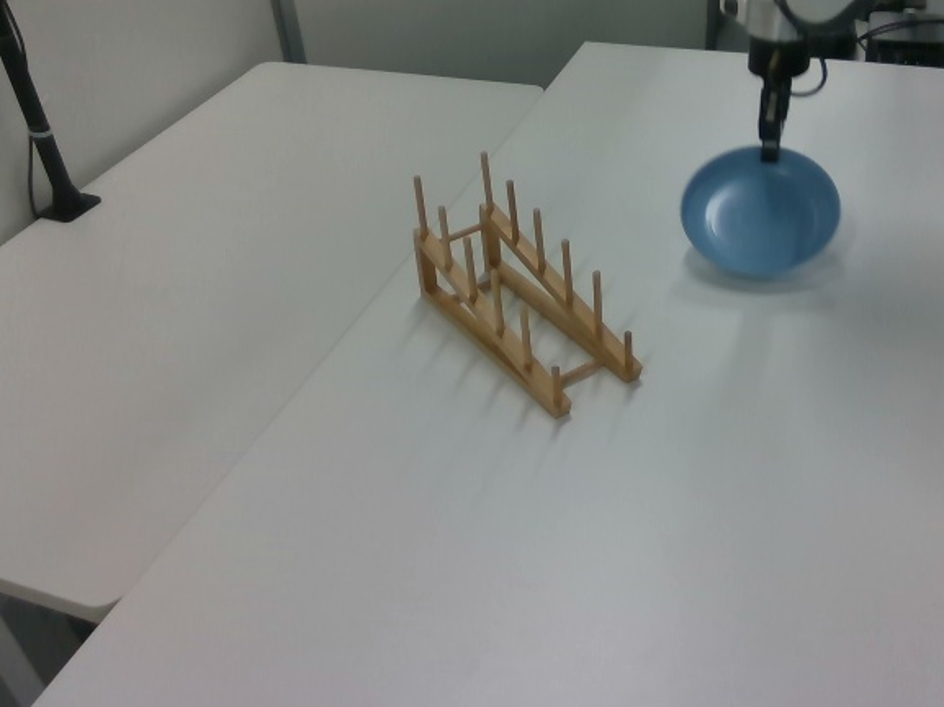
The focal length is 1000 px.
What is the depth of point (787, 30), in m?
1.166
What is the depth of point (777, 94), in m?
1.226
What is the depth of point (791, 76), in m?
1.210
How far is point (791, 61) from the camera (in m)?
1.198
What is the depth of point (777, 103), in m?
1.228
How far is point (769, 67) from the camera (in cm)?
120.8
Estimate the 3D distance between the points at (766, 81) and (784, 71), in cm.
2.5
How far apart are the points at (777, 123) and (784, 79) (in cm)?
5.3
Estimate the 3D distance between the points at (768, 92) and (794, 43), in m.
0.065
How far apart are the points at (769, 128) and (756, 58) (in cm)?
8.8
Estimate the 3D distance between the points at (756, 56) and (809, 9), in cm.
18.0
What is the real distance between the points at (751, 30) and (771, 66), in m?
0.050
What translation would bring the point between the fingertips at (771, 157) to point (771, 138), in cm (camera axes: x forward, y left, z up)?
-5.6, 1.4, 1.6
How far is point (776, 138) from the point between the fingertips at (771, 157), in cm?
6.1
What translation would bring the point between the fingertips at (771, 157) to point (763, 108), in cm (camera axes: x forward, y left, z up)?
-6.2, 2.6, 5.2
